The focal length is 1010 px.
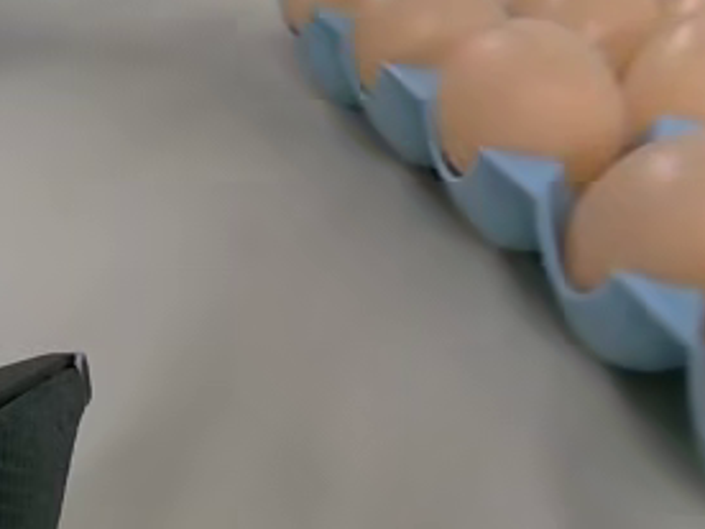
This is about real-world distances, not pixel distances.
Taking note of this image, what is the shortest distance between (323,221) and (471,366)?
6.2 cm

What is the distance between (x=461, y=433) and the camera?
186mm

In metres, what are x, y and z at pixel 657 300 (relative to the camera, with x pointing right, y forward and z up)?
(0.055, 0.180, -0.006)

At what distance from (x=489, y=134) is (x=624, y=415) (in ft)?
0.22

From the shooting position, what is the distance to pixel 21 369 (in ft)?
0.30

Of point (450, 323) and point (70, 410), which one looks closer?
point (70, 410)

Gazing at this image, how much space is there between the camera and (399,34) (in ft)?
0.83

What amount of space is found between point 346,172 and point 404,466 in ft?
0.37

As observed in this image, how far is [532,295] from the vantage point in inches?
9.14

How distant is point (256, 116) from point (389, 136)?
0.04 metres

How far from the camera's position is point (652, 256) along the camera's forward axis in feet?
0.61

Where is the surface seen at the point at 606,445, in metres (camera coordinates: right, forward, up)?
(0.048, 0.188, -0.034)

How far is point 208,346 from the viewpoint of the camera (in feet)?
0.66

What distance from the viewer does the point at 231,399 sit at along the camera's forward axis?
7.34 inches

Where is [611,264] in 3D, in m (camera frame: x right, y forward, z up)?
(0.049, 0.191, 0.000)

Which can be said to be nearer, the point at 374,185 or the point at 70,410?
the point at 70,410

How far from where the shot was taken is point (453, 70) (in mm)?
229

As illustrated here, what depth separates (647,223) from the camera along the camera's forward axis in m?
0.19

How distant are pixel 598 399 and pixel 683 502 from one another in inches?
1.17

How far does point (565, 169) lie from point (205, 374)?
0.09 m
